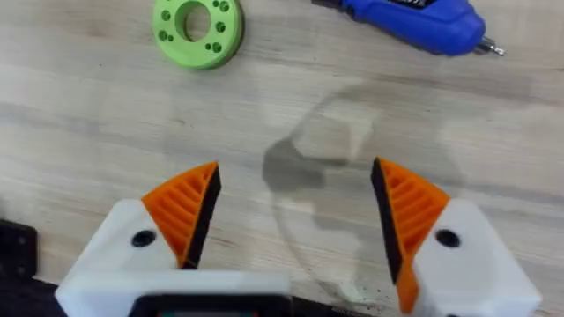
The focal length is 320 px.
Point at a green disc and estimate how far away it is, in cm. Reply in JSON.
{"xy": [203, 54], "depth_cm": 31.7}
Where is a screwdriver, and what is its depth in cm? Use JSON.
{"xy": [439, 25], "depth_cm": 26.2}
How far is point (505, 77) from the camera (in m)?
0.292
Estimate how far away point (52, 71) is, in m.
0.371
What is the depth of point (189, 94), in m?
0.347
